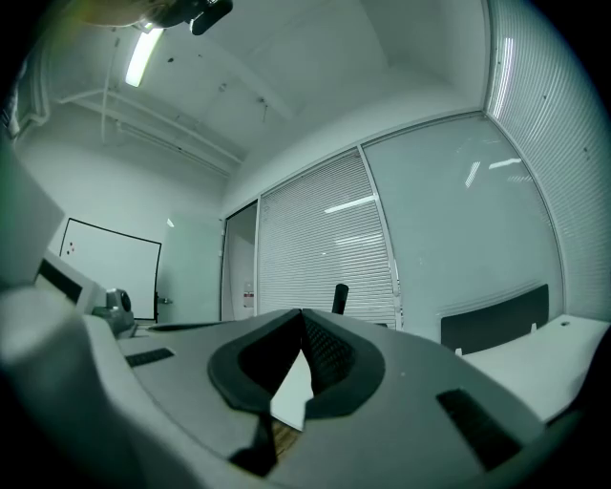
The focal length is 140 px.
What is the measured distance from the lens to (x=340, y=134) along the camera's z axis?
3.894 feet

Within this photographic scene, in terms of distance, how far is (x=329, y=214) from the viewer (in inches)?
44.16

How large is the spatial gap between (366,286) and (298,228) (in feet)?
2.383

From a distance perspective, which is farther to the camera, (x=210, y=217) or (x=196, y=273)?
(x=210, y=217)

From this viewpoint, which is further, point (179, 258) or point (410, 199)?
point (179, 258)

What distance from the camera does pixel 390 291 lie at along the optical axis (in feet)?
2.522

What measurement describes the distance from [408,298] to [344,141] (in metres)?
1.347

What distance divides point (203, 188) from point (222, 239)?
94.8 cm

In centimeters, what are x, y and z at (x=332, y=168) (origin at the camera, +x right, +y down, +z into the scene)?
(23.8, -66.1, 119.7)

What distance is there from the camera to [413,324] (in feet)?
2.129

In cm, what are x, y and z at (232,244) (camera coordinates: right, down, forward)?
(-115.1, 4.0, 211.7)

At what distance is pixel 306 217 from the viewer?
1241 millimetres

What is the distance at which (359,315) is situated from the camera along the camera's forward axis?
84.0 centimetres

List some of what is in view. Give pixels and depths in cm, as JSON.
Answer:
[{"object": "lamp", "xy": [339, 298], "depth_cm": 46.8}]

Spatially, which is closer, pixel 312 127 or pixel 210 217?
pixel 312 127

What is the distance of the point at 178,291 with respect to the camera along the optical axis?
1455 mm

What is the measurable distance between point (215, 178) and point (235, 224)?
104.3cm

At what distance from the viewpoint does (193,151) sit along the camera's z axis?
1837 millimetres
